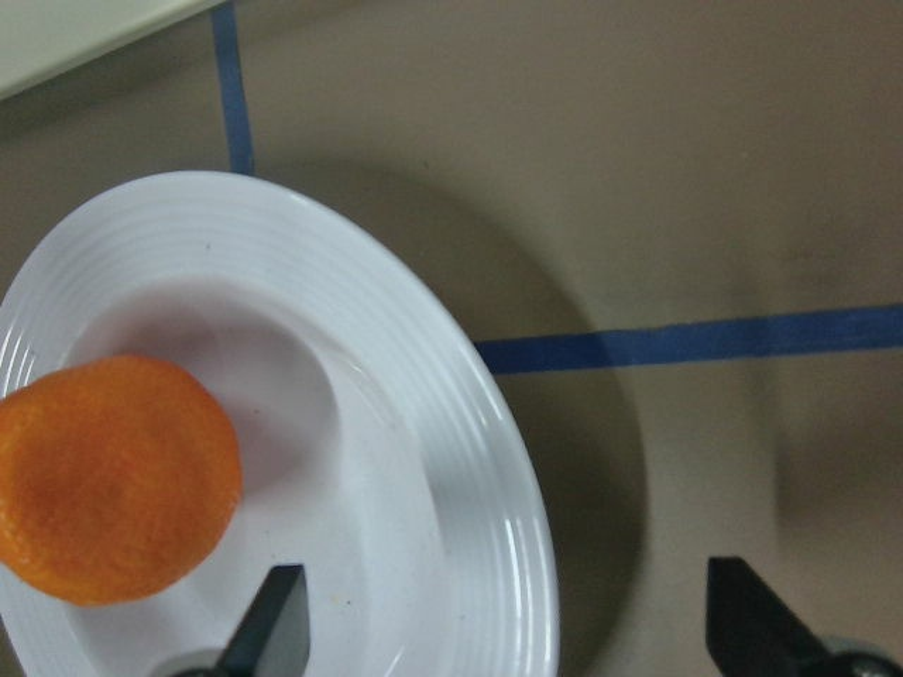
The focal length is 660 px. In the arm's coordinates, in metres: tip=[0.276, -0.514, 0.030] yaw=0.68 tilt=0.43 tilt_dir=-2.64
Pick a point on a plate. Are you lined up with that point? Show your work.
Plate: at (390, 480)
Where the gripper would land: (507, 569)
Offset right in the picture: about -0.044 m
Offset up in the picture: about 0.015 m
Picture right, in the arm's axes = (cos(yaw), sin(yaw)) = (cos(0.68), sin(0.68)) = (0.778, 0.629)
Picture up, in the arm's axes = (-sin(yaw), cos(yaw)) = (-0.629, 0.778)
Move = offset right * picture right + offset up * picture up = -0.044 * (0.778, 0.629) + 0.015 * (-0.629, 0.778) = (-0.044, -0.016) m
Target = tip + move = (0.276, -0.514) + (-0.044, -0.016) = (0.232, -0.530) m
Distance to move = sqrt((-0.044)^2 + (-0.016)^2) = 0.047 m
Lined up (within 0.02 m)? 0.047 >= 0.02, so no
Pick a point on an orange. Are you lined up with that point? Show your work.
Orange: at (120, 468)
Where the gripper would land: (507, 569)
Offset right in the picture: about -0.095 m
Offset up in the picture: about 0.025 m
Picture right, in the arm's axes = (cos(yaw), sin(yaw)) = (cos(0.68), sin(0.68)) = (0.778, 0.629)
Picture up, in the arm's axes = (-sin(yaw), cos(yaw)) = (-0.629, 0.778)
Move = offset right * picture right + offset up * picture up = -0.095 * (0.778, 0.629) + 0.025 * (-0.629, 0.778) = (-0.090, -0.040) m
Target = tip + move = (0.276, -0.514) + (-0.090, -0.040) = (0.186, -0.554) m
Distance to move = sqrt((-0.090)^2 + (-0.040)^2) = 0.098 m
Lined up (within 0.02 m)? 0.098 >= 0.02, so no
